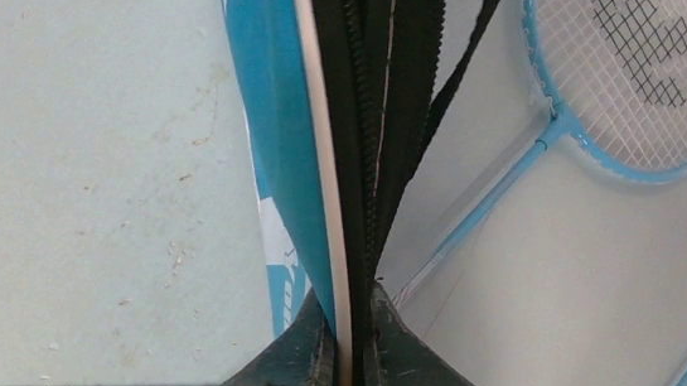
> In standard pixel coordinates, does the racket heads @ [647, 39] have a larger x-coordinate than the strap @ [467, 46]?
Yes
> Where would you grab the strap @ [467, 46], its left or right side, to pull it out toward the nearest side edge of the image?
Right
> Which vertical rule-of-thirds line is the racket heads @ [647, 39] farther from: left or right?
Left
